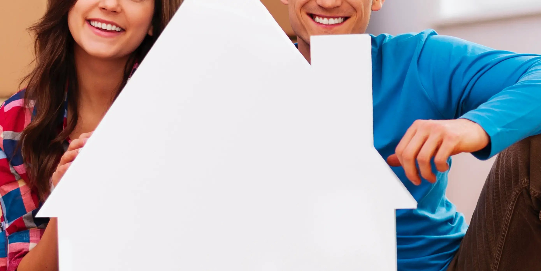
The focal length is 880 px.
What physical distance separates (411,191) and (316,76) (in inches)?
18.3

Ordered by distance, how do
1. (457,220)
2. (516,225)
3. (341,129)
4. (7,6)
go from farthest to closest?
(7,6) → (457,220) → (516,225) → (341,129)

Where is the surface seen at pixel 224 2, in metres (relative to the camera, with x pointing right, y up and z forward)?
(-0.04, 0.12, 0.82)

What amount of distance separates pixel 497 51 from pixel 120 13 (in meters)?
0.51

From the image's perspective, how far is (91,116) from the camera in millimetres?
1220

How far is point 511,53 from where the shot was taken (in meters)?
1.16

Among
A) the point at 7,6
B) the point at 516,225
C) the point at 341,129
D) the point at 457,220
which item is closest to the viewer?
the point at 341,129

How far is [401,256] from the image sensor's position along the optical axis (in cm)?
123

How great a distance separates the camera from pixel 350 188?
2.59ft

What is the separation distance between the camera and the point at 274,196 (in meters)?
0.80

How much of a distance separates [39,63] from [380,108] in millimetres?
474

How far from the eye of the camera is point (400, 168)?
4.04 feet

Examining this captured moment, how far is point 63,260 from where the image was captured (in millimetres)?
817

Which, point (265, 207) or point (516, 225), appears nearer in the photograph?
point (265, 207)

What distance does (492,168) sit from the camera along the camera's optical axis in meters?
1.16

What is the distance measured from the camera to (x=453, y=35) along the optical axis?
3333mm

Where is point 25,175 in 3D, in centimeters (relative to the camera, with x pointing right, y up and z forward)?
(-32, -5, 116)

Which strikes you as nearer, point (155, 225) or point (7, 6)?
point (155, 225)

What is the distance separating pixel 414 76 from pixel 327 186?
472mm

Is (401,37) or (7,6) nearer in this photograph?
(401,37)

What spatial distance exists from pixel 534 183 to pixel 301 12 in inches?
17.3

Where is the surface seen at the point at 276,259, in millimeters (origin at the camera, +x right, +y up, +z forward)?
(6, -112, 796)

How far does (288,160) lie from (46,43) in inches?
22.2
